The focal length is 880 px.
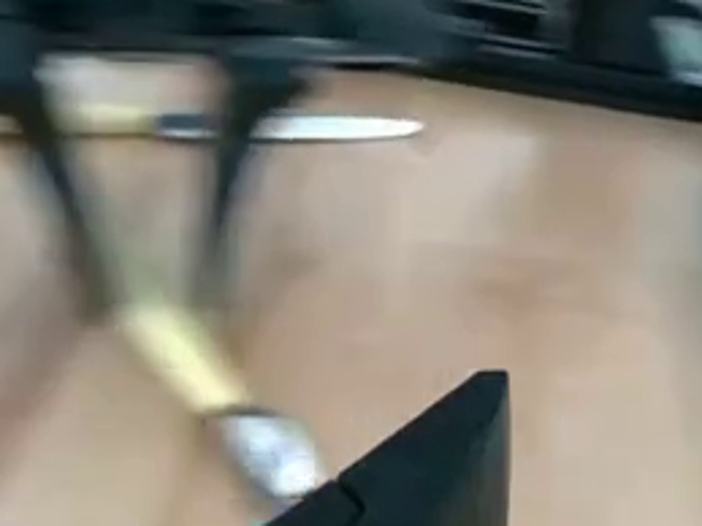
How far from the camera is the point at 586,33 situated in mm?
420

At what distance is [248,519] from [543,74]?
0.269 meters

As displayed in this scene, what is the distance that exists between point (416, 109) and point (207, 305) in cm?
15.8

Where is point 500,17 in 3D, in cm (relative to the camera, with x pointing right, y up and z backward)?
(8.0, 13.1, -46.2)

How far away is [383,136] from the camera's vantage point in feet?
1.283

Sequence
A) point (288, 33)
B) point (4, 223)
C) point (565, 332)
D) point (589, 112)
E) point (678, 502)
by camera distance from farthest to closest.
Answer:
1. point (589, 112)
2. point (4, 223)
3. point (565, 332)
4. point (288, 33)
5. point (678, 502)

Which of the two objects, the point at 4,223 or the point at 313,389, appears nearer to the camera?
the point at 313,389

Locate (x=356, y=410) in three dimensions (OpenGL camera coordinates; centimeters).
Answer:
(0.3, -4.5, -27.2)

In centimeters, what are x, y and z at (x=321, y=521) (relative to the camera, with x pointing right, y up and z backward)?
(-0.2, -2.0, -6.9)

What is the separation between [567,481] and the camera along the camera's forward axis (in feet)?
0.828

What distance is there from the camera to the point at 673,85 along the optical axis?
1.349ft

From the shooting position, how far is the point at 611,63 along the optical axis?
1.375 feet

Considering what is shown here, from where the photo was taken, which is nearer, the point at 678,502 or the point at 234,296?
the point at 678,502

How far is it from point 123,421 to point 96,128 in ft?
0.506

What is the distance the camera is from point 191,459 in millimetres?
258

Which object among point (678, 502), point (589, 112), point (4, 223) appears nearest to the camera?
point (678, 502)

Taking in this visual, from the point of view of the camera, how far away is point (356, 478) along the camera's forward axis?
77 millimetres

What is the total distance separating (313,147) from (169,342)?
4.87 inches

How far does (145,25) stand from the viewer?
0.881 ft

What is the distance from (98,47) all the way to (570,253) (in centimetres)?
17.7

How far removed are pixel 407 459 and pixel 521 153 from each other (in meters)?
0.325

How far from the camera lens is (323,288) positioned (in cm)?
31.5

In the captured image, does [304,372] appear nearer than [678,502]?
No
